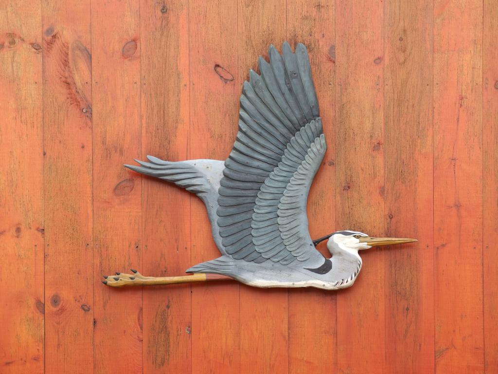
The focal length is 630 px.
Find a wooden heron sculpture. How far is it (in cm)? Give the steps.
Location: (265, 191)
Endpoints: (255, 286), (285, 44)
Apparent span = √((285 − 255)² + (286 − 44)²) = 244 px
Physical span ≈ 70.0 cm
Depth = focal length × physical span ÷ apparent span = 630 × 70.0 ÷ 244 = 180.7 cm
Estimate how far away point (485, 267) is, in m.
1.898
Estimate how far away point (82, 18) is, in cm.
189.5
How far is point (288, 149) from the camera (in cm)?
183.1
